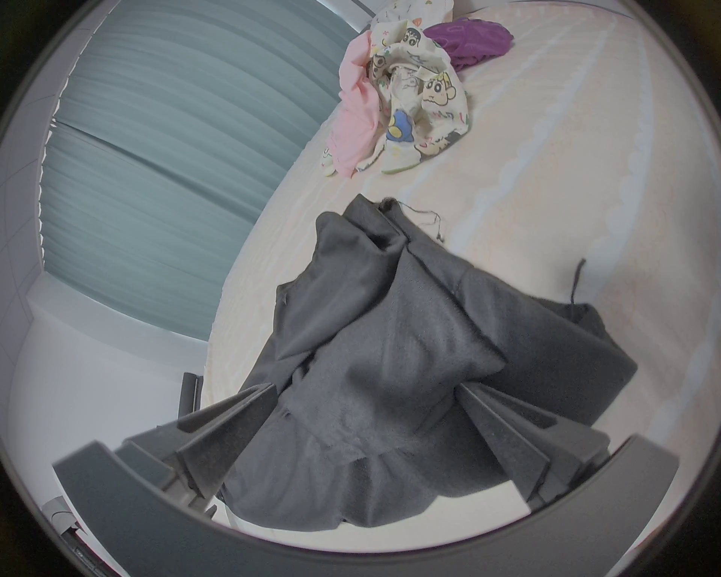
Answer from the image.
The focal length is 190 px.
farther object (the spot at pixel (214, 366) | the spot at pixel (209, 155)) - The spot at pixel (209, 155).
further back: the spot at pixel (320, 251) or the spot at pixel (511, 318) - The spot at pixel (320, 251).
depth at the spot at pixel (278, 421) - 18.0 cm.
